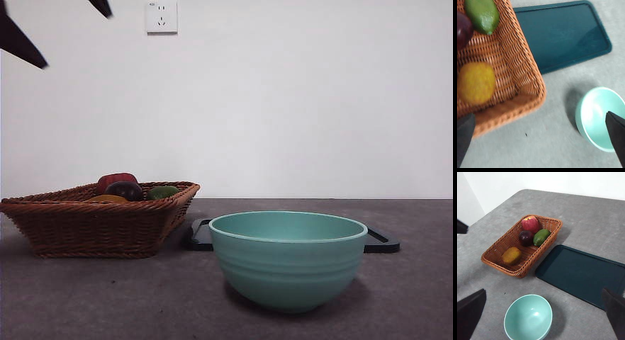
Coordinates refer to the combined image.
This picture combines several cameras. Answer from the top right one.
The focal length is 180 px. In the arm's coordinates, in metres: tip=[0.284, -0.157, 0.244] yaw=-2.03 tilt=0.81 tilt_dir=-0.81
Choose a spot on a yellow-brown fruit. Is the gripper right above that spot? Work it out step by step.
Yellow-brown fruit: pixel (476, 82)
Spot straight below the gripper: (499, 135)
Gap right in the picture: about -0.050 m
Gap up in the picture: about 0.074 m
Picture right, in the arm's axes = (cos(yaw), sin(yaw)) = (cos(-2.03), sin(-2.03)) = (-0.443, -0.896)
Picture up, in the arm's axes = (-sin(yaw), cos(yaw)) = (0.896, -0.443)
Move = gap right * picture right + gap up * picture up = -0.050 * (-0.443, -0.896) + 0.074 * (0.896, -0.443) = (0.088, 0.012) m
Target = tip + move = (0.284, -0.157) + (0.088, 0.012) = (0.372, -0.145) m
Distance to move = sqrt(0.088^2 + 0.012^2) = 0.089 m
Lined up (within 0.02 m)? 0.089 >= 0.02, so no
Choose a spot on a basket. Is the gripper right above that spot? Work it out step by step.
Basket: pixel (519, 65)
Spot straight below the gripper: (499, 135)
Gap right in the picture: about 0.020 m
Gap up in the picture: about 0.122 m
Picture right, in the arm's axes = (cos(yaw), sin(yaw)) = (cos(-2.03), sin(-2.03)) = (-0.443, -0.896)
Picture up, in the arm's axes = (-sin(yaw), cos(yaw)) = (0.896, -0.443)
Move = gap right * picture right + gap up * picture up = 0.020 * (-0.443, -0.896) + 0.122 * (0.896, -0.443) = (0.100, -0.072) m
Target = tip + move = (0.284, -0.157) + (0.100, -0.072) = (0.384, -0.229) m
Distance to move = sqrt(0.100^2 + (-0.072)^2) = 0.123 m
Lined up (within 0.02 m)? 0.123 >= 0.02, so no
